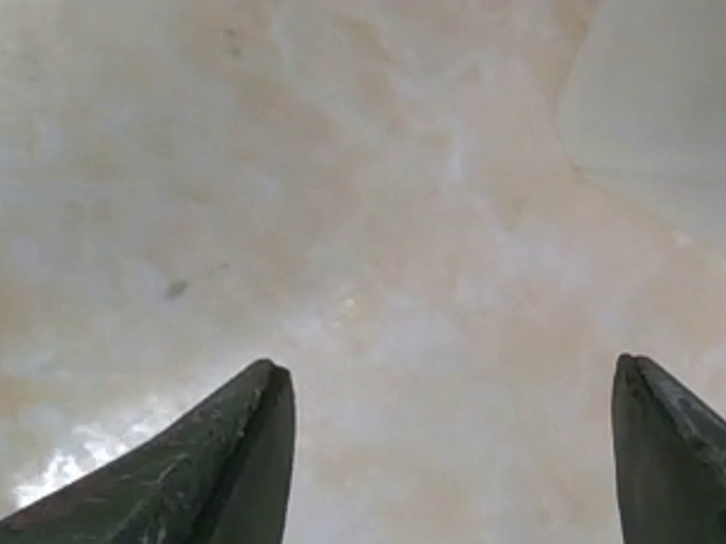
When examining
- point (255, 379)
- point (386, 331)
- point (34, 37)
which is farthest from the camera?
point (386, 331)

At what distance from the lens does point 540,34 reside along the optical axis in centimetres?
33.5

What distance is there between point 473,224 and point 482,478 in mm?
87

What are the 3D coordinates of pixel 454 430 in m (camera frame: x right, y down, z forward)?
(0.031, 0.053, 0.348)

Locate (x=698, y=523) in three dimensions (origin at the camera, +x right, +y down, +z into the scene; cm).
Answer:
(3.2, 2.4, 9.6)

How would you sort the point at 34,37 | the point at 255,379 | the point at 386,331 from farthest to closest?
the point at 386,331 → the point at 34,37 → the point at 255,379

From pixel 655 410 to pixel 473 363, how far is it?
0.227 meters

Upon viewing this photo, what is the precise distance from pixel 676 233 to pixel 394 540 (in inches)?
5.60

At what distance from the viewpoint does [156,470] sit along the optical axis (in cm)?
10.4

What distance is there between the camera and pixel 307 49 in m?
0.325

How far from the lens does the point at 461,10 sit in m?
0.330

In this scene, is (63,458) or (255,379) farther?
(63,458)

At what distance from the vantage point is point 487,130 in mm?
337

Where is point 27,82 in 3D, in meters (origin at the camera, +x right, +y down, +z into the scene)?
(-0.097, -0.056, 0.315)

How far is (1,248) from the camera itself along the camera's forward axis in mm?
320

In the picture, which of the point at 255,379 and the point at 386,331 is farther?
the point at 386,331

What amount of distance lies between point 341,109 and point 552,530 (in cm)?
16.2

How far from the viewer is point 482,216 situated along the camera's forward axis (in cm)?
34.0

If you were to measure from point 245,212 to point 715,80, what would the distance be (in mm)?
150

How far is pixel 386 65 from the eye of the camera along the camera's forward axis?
32.9cm

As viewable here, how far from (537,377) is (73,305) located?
0.495 ft

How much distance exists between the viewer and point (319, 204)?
332 millimetres
